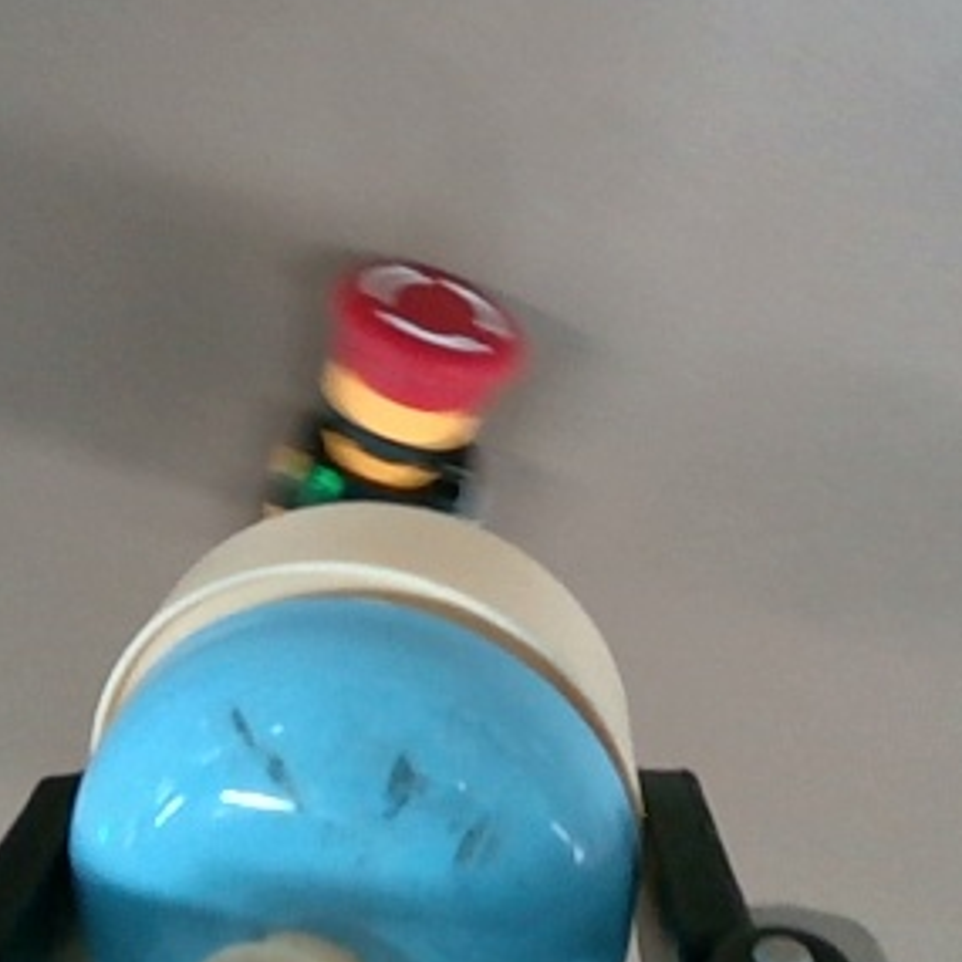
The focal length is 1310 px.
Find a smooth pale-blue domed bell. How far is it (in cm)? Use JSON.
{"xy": [359, 818], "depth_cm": 11.3}
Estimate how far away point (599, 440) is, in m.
0.293
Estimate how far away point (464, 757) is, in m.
0.116
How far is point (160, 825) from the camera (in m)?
0.118
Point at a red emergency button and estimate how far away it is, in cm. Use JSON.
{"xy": [420, 329], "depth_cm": 25.2}
